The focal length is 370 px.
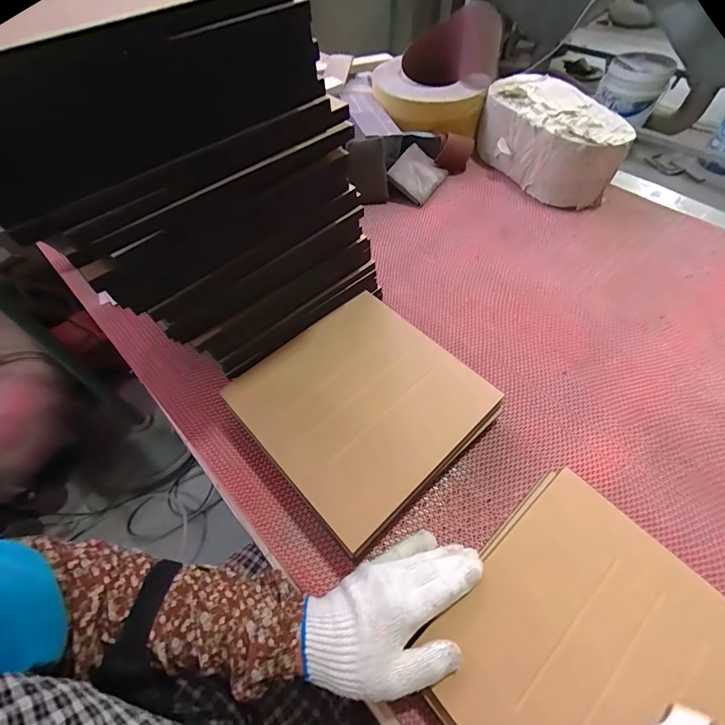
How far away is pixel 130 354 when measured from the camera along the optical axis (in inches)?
21.40

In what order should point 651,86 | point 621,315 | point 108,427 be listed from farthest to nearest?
point 651,86 → point 108,427 → point 621,315

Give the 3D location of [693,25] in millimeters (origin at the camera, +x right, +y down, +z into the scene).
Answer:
(1449, -1476, 1633)

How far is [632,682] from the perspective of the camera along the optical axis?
30.1 centimetres

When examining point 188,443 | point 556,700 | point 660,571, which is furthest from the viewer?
point 188,443

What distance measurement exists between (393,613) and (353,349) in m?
0.28

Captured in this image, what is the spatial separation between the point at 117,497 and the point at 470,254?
1.17 metres

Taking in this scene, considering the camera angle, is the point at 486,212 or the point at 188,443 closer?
the point at 188,443

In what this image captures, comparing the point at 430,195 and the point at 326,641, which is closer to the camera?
the point at 326,641

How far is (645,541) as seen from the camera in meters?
0.36

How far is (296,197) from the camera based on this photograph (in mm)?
343

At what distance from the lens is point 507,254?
635 mm

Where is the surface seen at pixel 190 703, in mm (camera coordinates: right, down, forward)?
(-172, 341, 373)

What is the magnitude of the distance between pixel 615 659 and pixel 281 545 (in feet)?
1.04

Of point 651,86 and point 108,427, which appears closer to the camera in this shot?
point 108,427

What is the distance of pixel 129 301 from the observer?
0.980 feet

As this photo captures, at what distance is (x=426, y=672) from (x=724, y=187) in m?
2.43

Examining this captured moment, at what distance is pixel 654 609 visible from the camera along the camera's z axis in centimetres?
32.9

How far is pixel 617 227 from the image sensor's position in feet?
2.16

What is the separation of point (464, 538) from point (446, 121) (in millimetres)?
772

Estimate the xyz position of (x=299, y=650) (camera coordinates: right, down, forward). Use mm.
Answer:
(-51, 234, 303)

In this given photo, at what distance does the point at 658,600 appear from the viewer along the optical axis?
332 millimetres

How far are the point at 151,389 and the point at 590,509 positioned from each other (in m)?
0.55
